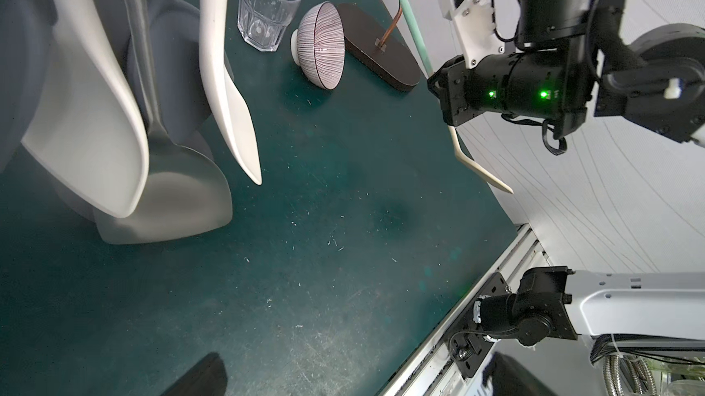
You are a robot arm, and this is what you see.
* **shift to point the gripper at the striped bowl at (316,38) (millimetres):** 57 to the left / 122 up
* **measured depth of the striped bowl at (316,38) (millimetres):** 391
